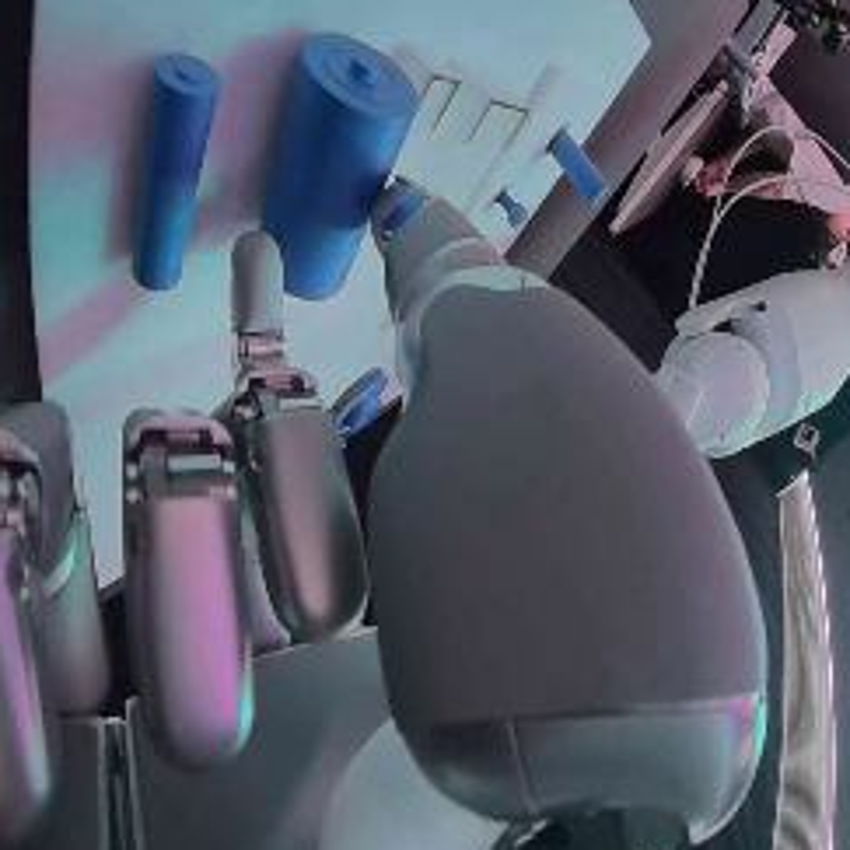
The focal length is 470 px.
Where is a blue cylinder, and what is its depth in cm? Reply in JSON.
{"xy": [351, 110], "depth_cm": 10.6}
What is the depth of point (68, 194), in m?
0.096
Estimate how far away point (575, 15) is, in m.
0.200
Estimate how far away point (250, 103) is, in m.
0.119
